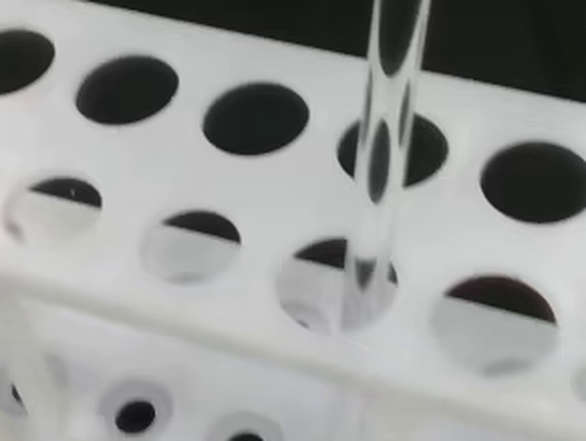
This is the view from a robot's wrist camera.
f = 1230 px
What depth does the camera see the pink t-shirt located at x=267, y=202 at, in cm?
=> This photo doesn't show any pink t-shirt.
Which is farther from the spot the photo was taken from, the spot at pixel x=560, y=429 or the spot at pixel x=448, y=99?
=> the spot at pixel x=448, y=99
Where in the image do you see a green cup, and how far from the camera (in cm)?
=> No green cup in view, so I can't say.
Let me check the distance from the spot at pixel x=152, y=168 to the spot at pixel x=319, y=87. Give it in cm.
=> 3.7 centimetres
